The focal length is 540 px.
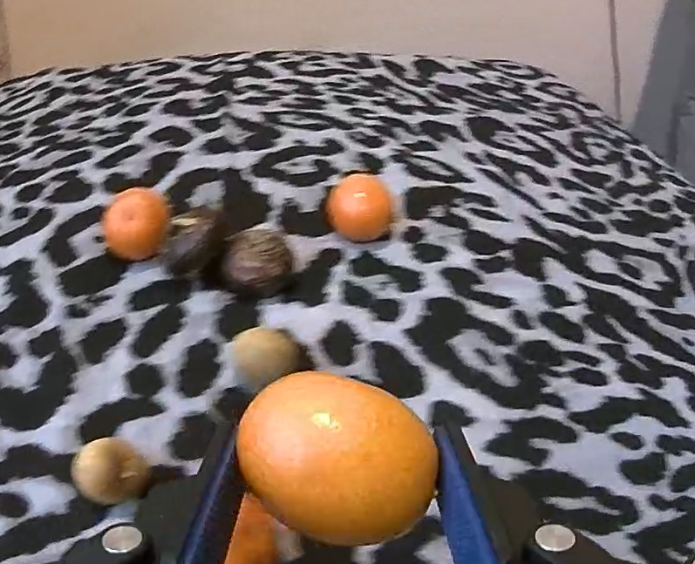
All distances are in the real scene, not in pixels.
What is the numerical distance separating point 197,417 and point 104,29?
1.190m

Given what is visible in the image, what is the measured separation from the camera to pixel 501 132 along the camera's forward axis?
0.446 meters

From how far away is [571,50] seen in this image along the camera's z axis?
1.233m

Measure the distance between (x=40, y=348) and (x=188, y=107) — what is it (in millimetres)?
273

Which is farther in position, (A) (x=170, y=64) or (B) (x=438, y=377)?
(A) (x=170, y=64)

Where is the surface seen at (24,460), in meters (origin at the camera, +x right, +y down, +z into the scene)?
(-0.136, 0.074, 0.187)

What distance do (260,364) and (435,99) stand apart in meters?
0.366

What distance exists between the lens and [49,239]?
292 millimetres

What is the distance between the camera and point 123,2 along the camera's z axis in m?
1.043

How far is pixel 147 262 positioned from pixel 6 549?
17.5 cm

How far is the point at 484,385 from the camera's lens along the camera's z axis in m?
0.243

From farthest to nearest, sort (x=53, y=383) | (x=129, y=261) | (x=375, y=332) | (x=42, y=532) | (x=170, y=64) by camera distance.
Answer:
(x=170, y=64), (x=129, y=261), (x=375, y=332), (x=53, y=383), (x=42, y=532)

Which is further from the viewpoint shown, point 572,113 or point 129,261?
point 572,113

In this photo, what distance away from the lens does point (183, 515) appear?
3.07 inches

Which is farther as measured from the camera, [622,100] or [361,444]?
[622,100]

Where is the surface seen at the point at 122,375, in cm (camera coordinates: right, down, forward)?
(-10.3, 4.2, 22.9)

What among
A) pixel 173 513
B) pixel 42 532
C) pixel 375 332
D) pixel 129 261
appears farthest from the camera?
pixel 129 261

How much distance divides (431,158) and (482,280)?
131mm

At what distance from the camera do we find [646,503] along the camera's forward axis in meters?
0.198

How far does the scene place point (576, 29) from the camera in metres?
1.201

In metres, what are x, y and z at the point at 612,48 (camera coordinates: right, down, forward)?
(0.721, -0.640, 1.236)

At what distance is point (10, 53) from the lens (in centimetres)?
105.4

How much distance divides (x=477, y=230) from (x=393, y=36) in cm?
101.5
